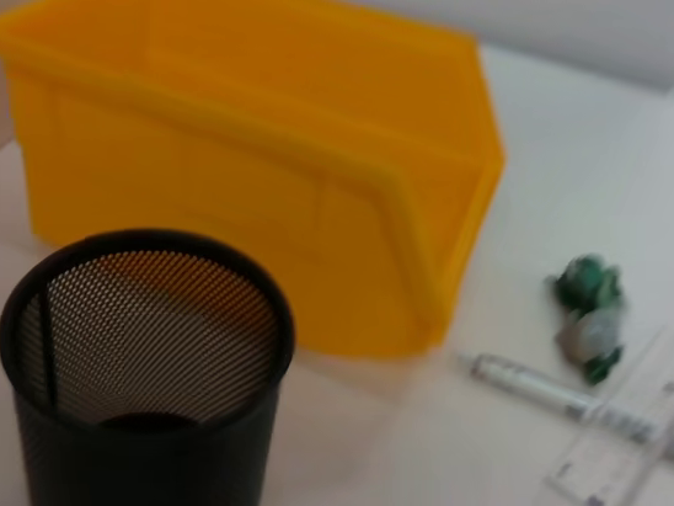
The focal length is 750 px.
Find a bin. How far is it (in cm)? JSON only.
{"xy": [176, 115], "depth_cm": 29.1}
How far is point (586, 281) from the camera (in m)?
0.38
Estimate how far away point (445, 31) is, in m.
0.37
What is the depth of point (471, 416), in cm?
33.2
